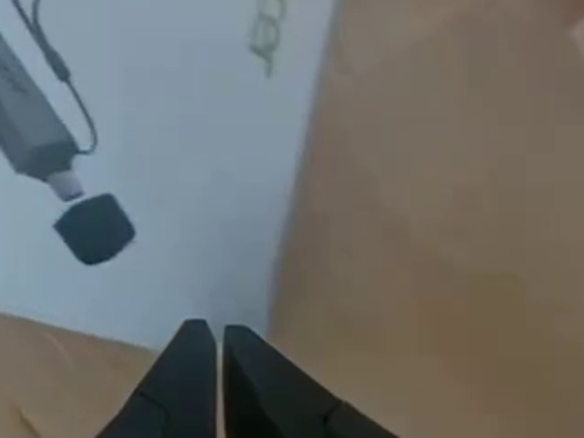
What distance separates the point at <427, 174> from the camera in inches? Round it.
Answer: Approx. 5 in
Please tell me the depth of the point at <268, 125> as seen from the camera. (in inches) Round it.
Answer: Approx. 5 in
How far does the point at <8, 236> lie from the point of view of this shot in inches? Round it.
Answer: Approx. 4 in
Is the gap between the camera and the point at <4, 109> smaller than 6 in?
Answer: Yes
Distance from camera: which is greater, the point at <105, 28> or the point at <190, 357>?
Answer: The point at <105, 28>
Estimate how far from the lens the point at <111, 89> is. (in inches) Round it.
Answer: Approx. 4 in
